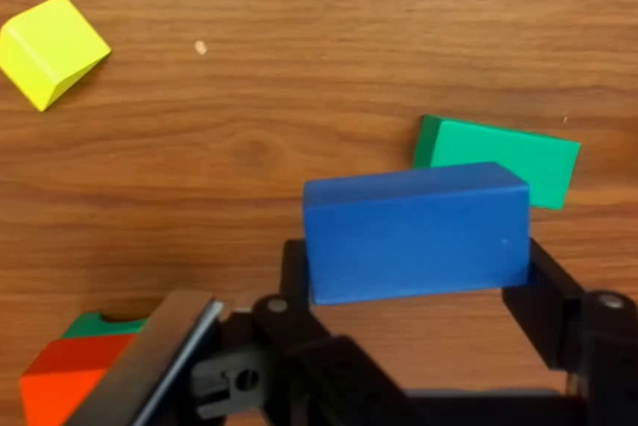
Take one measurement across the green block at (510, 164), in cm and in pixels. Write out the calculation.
Actual size: about 6.7 cm
Edge pixels: (416, 144), (570, 177)
Apparent size = sqrt((570 - 416)^2 + (177 - 144)^2) = 157 px
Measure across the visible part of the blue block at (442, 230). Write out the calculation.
Actual size: about 6.4 cm
Edge pixels: (306, 244), (528, 222)
Apparent size = sqrt((528 - 306)^2 + (244 - 222)^2) = 223 px
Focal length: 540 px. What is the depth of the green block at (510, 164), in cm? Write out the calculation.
Depth = focal length * actual size / apparent size = 540 * 6.7 / 157 = 23.0 cm
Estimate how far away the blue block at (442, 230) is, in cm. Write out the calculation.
Depth = focal length * actual size / apparent size = 540 * 6.4 / 223 = 15.5 cm
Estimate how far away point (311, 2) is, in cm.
24.3
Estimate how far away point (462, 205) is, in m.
0.154
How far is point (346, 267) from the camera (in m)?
0.159
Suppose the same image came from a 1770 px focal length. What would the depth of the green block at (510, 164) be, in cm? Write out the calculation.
Depth = focal length * actual size / apparent size = 1770 * 6.7 / 157 = 75.5 cm
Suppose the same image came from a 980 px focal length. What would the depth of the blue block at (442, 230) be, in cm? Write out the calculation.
Depth = focal length * actual size / apparent size = 980 * 6.4 / 223 = 28.1 cm
